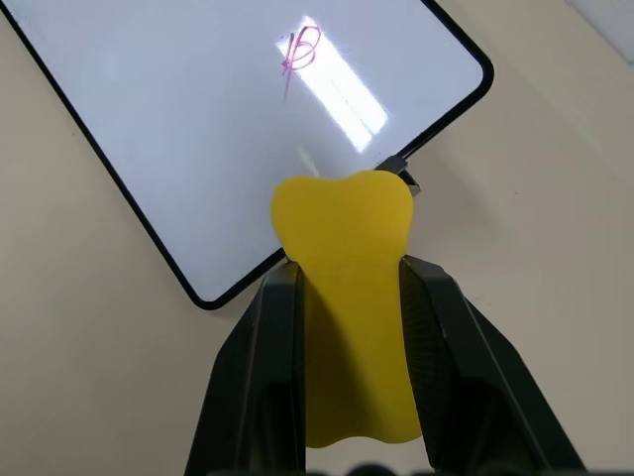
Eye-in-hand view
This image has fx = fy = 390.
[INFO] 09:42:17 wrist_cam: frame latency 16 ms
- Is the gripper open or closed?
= The gripper is partly open, with its two dark fingers apart on either side of a yellow object.
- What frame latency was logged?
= 16 ms
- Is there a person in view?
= No, nobody is visible.
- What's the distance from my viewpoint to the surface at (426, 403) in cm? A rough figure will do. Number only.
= 7
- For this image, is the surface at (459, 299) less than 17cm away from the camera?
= Yes
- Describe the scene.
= Two dark gripper fingers are on either side of a yellow object with a wavy outline. Behind it is a white, glossy board with a black rim and a small pinkish-red scribble, against a plain beige surface. A bright reflection shows on the board.
